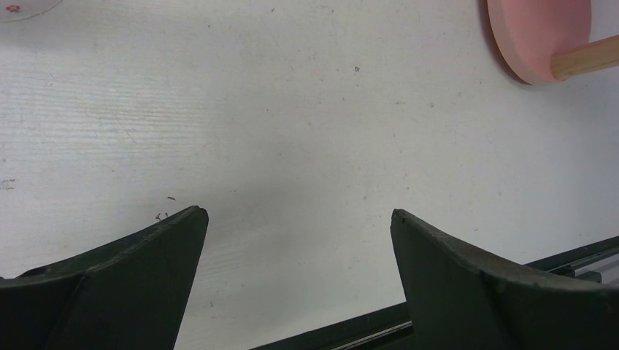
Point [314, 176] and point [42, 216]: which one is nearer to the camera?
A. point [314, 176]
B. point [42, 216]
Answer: B
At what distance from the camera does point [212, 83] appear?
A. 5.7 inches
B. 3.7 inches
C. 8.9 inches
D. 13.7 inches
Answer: C
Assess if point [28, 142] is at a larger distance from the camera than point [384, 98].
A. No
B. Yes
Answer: A
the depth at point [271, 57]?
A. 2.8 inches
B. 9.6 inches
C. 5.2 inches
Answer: B
